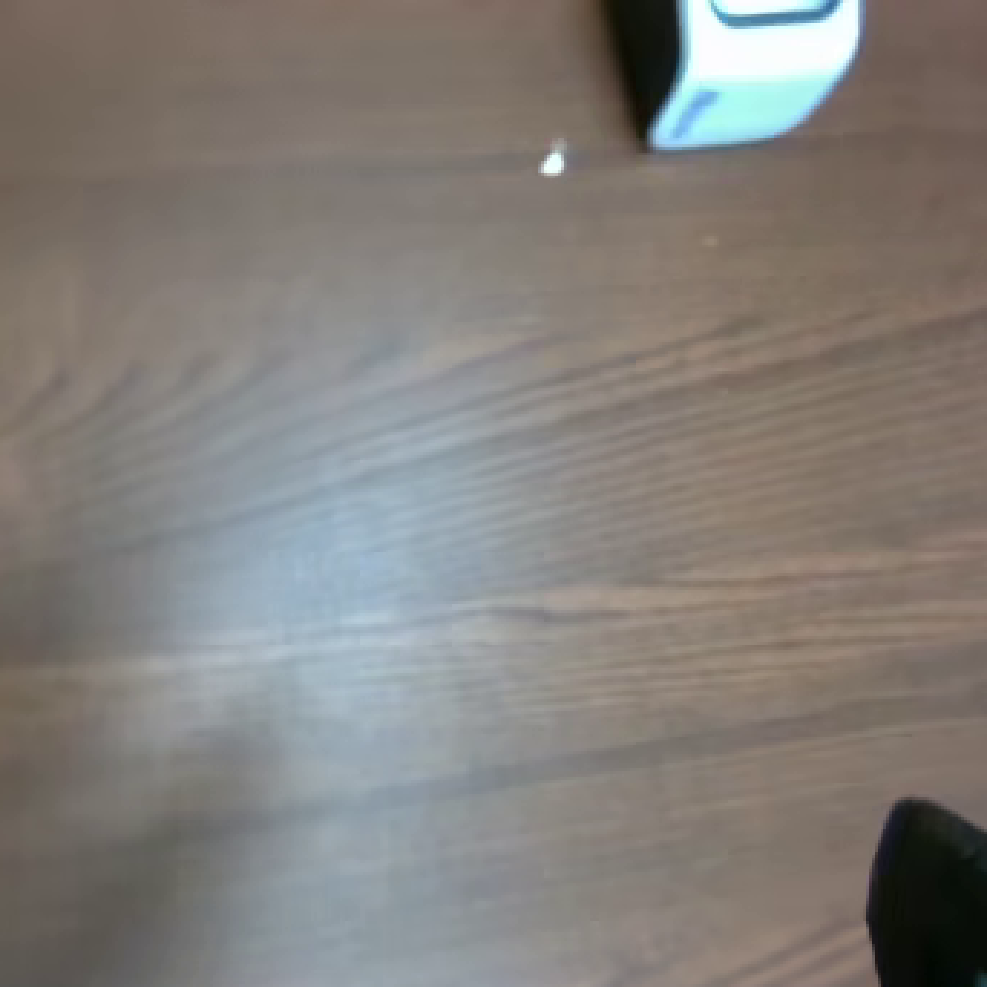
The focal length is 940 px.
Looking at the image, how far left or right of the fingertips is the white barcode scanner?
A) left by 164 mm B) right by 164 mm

B

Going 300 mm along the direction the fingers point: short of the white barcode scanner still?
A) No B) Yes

B

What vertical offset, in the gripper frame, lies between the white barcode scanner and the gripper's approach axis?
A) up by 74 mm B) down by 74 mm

A

